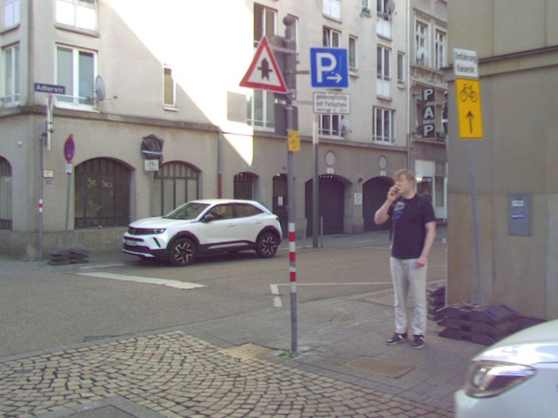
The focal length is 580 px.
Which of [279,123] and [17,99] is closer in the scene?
[17,99]

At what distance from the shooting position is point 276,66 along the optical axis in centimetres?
560

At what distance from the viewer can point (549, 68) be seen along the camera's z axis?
18.2 feet

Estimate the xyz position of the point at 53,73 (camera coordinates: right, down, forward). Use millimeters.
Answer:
(-5504, -3273, 15145)

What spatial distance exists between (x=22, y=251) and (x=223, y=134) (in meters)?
6.56

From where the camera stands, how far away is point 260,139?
773 inches

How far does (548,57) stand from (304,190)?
52.2 feet

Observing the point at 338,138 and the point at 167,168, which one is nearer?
the point at 167,168

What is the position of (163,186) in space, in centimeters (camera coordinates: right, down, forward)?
(-331, -64, 1755)

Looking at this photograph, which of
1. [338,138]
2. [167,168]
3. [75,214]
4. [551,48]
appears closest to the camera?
[551,48]

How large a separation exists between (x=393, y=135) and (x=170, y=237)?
46.9 ft

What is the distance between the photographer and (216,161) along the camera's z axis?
60.9 feet

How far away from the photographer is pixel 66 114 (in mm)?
15288

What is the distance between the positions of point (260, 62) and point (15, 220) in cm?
1190

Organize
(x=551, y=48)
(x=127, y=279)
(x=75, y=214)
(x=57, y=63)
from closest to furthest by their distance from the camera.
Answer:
(x=551, y=48) < (x=127, y=279) < (x=57, y=63) < (x=75, y=214)

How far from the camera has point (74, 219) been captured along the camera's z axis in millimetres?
15681

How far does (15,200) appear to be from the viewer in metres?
15.4

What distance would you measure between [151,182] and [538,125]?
12799 mm

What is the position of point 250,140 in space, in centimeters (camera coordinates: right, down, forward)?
(-91, -222, 1948)

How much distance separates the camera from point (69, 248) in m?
15.5

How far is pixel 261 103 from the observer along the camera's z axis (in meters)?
20.3

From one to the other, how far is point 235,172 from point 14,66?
6720 millimetres

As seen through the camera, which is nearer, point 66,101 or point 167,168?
point 66,101
